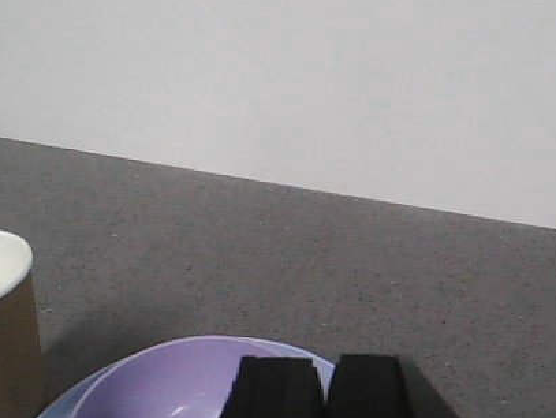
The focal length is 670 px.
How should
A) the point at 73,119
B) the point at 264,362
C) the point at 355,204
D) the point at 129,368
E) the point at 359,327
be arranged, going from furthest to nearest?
the point at 73,119
the point at 355,204
the point at 359,327
the point at 129,368
the point at 264,362

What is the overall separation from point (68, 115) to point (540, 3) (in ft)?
1.761

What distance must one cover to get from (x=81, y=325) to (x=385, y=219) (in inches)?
11.91

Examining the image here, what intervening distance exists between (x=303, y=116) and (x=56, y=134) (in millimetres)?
327

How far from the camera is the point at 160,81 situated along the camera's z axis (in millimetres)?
755

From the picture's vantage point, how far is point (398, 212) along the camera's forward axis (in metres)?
0.686

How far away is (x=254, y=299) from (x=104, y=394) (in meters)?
0.185

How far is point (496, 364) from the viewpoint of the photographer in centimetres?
48.3

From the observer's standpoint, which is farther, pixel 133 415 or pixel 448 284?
pixel 448 284

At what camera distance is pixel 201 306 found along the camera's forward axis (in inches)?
21.98

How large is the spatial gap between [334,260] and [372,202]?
4.68 inches

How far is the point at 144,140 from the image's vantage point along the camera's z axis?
2.625 ft

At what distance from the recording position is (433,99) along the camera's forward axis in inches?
25.21

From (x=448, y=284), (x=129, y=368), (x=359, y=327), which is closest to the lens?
(x=129, y=368)

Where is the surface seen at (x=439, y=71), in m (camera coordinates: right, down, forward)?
(0.150, -0.128, 0.627)

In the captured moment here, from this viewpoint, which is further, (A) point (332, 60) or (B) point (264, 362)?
(A) point (332, 60)

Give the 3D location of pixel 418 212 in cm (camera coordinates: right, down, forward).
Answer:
(14.4, 0.4, 68.5)

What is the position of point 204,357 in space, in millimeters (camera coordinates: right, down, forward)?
(-46, 93, 426)

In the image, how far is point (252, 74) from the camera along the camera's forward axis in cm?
70.8

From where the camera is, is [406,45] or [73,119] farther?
[73,119]

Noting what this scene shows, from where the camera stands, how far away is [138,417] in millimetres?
414

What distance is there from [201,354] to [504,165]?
1.201 feet

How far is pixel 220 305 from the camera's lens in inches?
22.01
